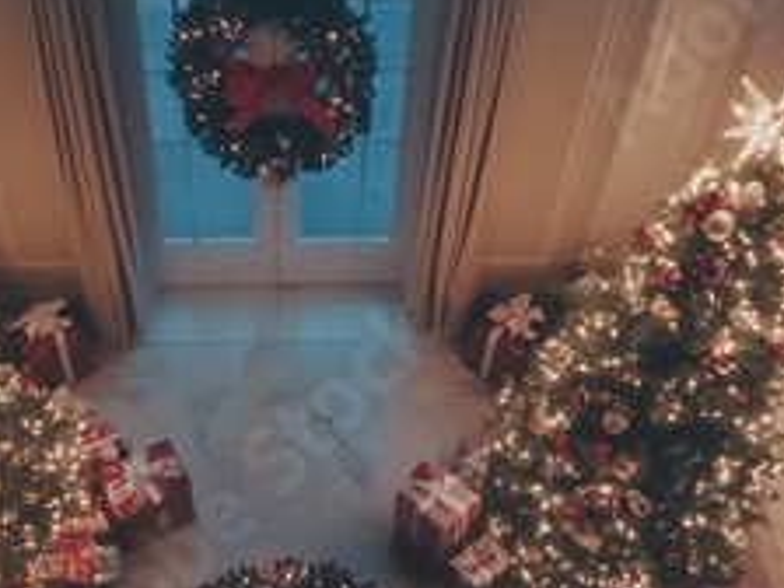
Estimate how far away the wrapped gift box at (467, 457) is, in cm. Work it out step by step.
Edges: (478, 431), (466, 484)
Actual size ≈ 29.7 cm
Apparent size = √((478 - 466)² + (484 - 431)²) = 54 px
Focal length ≈ 1130 px
Depth = focal length · actual size / apparent size = 1130 · 29.7 / 54 = 621.5 cm
